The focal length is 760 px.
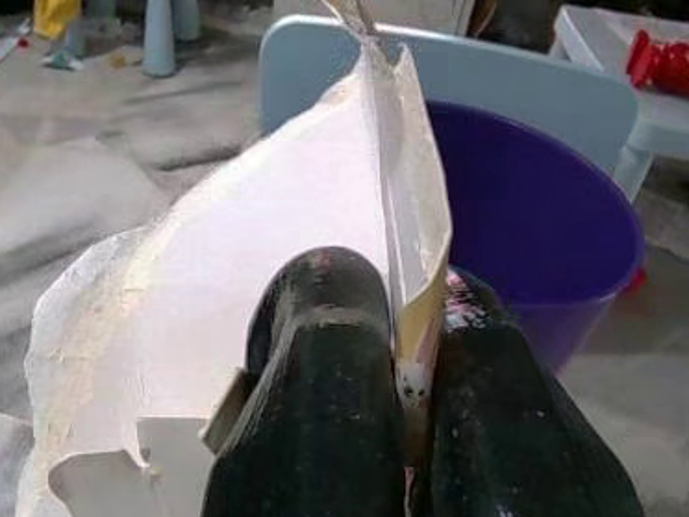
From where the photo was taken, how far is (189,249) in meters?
0.145

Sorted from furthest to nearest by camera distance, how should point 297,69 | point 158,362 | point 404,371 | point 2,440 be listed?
point 2,440 → point 297,69 → point 158,362 → point 404,371

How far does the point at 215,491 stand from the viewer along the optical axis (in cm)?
6.4

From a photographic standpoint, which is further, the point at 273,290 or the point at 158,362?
the point at 158,362

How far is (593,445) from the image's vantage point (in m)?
0.064

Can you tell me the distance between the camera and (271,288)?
9.3cm

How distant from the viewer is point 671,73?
111.4cm

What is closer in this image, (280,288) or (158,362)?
(280,288)

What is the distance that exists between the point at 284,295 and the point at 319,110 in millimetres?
60

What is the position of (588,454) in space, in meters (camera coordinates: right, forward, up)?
(0.020, 0.063, -0.016)

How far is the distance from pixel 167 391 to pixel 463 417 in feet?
0.258

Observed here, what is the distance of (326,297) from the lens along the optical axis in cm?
7.5

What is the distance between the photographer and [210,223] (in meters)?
0.143

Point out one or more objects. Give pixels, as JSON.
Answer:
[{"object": "torn white paper", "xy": [236, 325]}]

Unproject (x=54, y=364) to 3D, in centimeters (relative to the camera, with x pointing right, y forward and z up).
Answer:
(-6.1, 15.8, -2.2)

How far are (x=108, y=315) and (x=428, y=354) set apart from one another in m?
0.092

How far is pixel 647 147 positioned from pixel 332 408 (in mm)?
1098

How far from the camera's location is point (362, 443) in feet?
0.201
